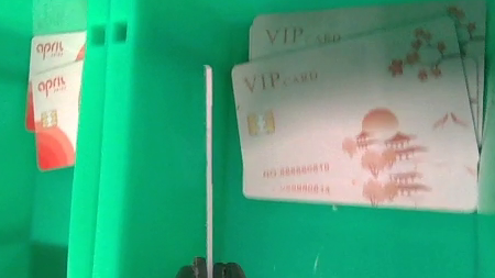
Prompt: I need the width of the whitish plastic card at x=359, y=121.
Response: about 0.085 metres

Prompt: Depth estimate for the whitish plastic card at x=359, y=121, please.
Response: about 0.167 metres

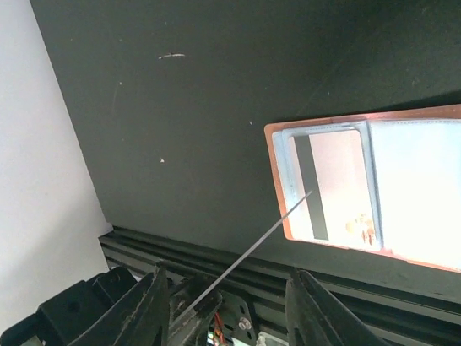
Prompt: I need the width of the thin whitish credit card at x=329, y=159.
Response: about 0.043 metres

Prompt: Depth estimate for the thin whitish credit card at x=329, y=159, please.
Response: about 0.234 metres

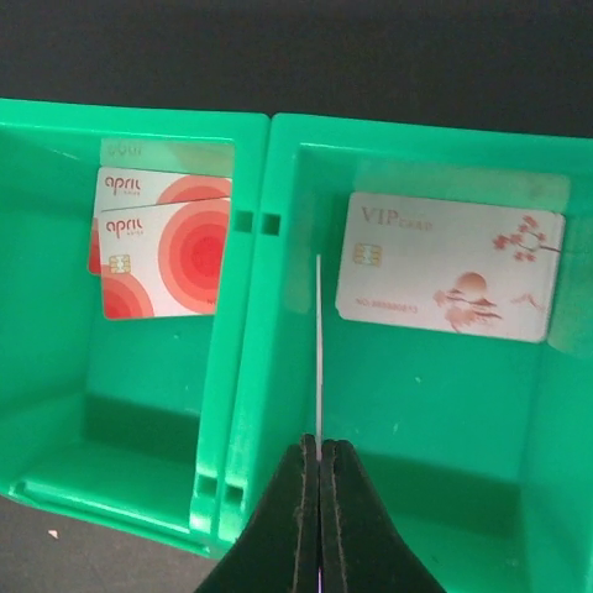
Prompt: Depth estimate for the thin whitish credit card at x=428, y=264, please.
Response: about 0.214 metres

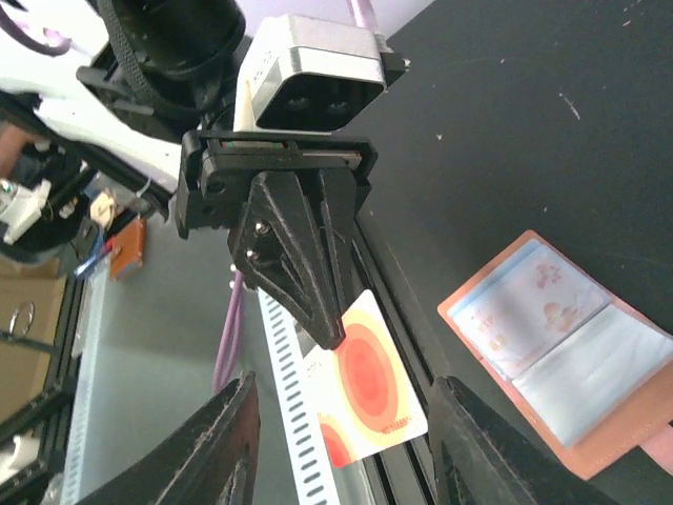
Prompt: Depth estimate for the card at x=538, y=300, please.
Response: about 0.309 metres

